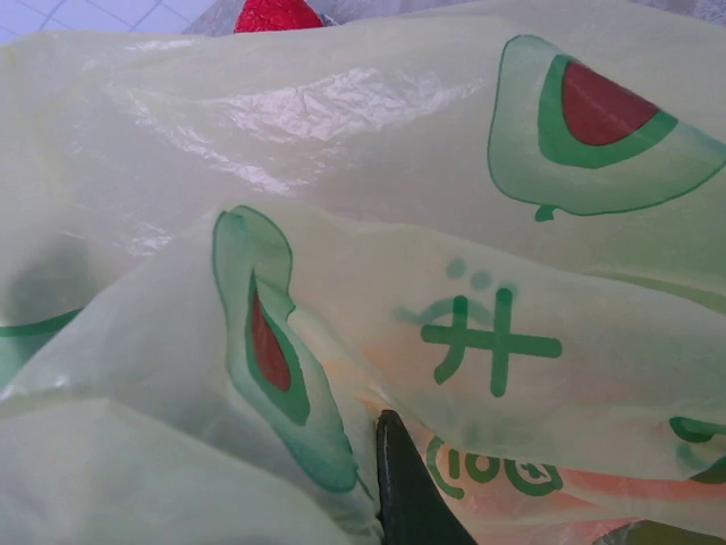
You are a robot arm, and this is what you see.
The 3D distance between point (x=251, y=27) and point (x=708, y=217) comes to 30.5 cm.
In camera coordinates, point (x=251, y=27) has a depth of 31.8 cm.
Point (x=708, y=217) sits 17.3 cm from the camera.
